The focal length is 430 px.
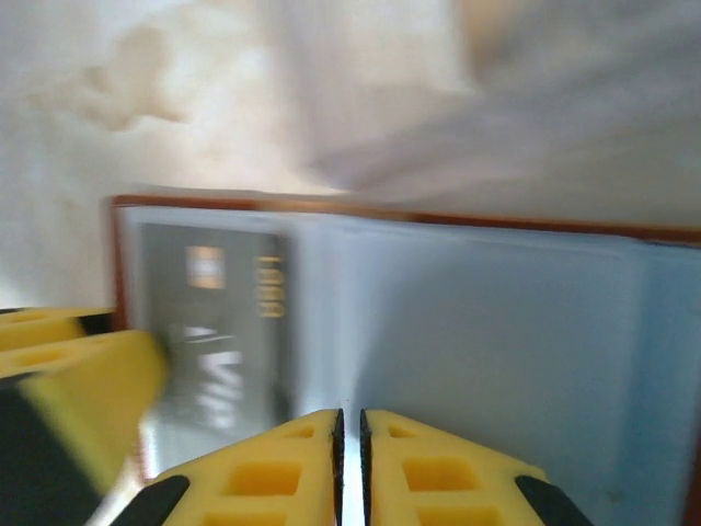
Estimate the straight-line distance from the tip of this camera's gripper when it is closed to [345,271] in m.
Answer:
0.035

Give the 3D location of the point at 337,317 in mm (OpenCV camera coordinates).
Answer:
(-3, 11, 100)

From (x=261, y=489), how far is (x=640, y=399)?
67 mm

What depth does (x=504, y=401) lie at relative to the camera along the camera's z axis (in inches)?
3.35

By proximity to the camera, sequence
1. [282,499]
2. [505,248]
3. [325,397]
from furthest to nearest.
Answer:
1. [325,397]
2. [505,248]
3. [282,499]

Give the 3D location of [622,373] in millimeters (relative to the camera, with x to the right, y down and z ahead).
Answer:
(47, 18, 74)

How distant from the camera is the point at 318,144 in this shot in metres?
0.098

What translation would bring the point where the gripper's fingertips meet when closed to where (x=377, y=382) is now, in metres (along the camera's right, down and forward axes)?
(0.005, -0.009, 0.005)

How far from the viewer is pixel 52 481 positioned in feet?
0.305

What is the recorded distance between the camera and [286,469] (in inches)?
2.75

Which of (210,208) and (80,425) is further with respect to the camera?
(210,208)

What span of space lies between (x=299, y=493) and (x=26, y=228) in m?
0.176

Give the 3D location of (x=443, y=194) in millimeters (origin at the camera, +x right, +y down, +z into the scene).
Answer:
(19, -15, 87)

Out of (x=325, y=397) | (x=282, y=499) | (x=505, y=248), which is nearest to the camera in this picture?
(x=282, y=499)

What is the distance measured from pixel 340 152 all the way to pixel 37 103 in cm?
12.7

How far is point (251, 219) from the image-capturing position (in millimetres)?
108

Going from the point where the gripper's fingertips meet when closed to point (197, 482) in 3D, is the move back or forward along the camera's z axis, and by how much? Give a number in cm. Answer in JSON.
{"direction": "back", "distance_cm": 3.1}

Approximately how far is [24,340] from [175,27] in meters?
0.099

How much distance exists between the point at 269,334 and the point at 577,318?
0.070 m

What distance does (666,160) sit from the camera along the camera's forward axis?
0.068 meters

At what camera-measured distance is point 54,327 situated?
13.1 centimetres

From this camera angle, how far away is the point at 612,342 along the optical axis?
0.074 m

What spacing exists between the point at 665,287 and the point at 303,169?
0.075 meters

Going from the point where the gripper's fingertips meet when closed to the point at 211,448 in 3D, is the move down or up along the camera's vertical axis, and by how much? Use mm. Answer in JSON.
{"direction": "down", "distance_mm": 18}

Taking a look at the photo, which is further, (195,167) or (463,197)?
(195,167)

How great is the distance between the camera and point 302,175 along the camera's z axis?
10.2 cm

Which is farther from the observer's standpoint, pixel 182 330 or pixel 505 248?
pixel 182 330
